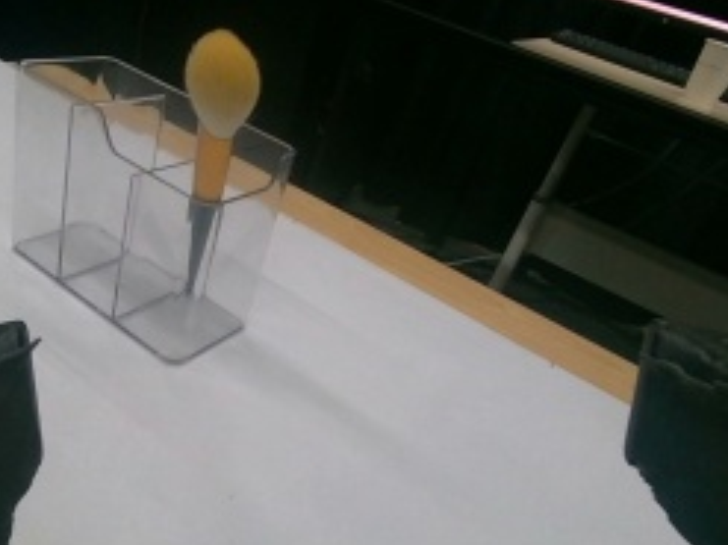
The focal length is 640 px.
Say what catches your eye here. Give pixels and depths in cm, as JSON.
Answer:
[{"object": "cup", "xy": [714, 72], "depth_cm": 119.7}, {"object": "handle", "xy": [213, 166], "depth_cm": 23.6}, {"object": "organizer", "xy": [142, 240], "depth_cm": 27.7}]

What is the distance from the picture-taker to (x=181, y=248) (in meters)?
0.269

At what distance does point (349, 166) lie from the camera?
6.789 feet

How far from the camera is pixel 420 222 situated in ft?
7.521

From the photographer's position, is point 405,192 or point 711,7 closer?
point 711,7

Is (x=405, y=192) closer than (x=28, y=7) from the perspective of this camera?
No

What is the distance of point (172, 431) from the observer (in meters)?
0.260

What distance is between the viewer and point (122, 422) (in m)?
0.254

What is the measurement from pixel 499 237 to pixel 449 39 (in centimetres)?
114.0

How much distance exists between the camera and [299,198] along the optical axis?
1.834 ft

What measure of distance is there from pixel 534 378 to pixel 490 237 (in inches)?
72.54

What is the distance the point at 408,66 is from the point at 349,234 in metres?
1.705

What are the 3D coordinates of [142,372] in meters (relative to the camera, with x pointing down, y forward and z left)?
(0.046, 0.283, 0.102)

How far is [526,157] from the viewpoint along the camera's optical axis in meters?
2.065

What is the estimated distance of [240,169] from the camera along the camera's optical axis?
1.015ft

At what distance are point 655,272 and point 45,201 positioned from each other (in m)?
1.606

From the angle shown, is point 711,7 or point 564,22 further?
point 564,22

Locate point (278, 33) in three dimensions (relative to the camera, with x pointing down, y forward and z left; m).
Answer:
(-0.580, 1.571, 0.212)
